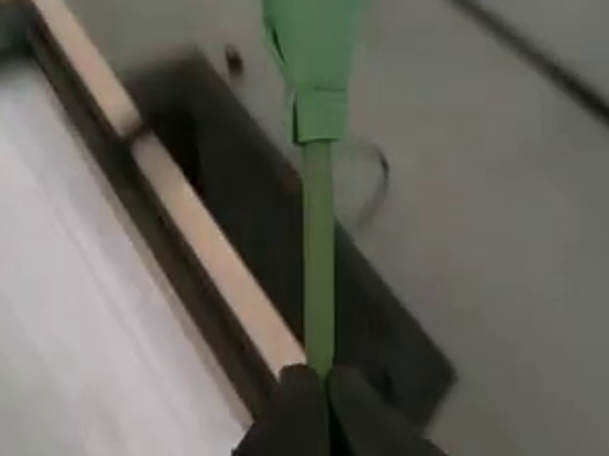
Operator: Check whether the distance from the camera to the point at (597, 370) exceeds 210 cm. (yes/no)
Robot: No
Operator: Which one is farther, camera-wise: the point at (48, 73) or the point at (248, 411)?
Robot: The point at (48, 73)
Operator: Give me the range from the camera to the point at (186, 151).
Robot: 48.1 cm
